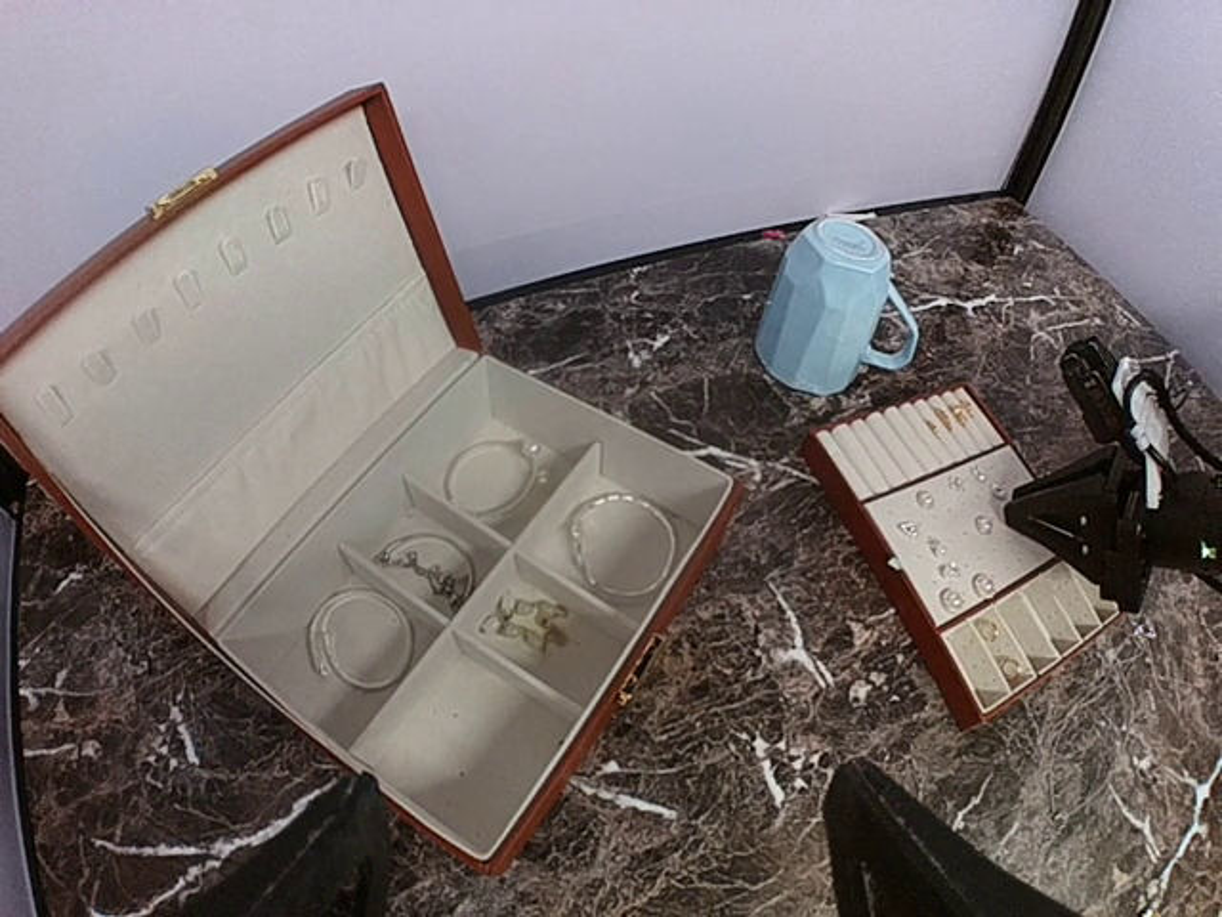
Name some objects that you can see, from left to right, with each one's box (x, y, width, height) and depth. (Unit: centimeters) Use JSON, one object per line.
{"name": "brown jewelry box", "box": [0, 86, 743, 787], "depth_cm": 29.4}
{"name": "jewelry tray", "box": [204, 357, 525, 503], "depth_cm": 31.3}
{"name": "silver bracelet", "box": [307, 588, 107, 104], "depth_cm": 32.8}
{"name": "silver bracelet", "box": [374, 533, 101, 78], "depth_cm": 35.6}
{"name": "silver bracelet", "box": [443, 439, 105, 84], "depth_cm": 40.7}
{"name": "light blue mug", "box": [756, 218, 162, 177], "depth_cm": 39.3}
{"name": "jewelry tray", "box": [804, 386, 315, 344], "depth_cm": 38.5}

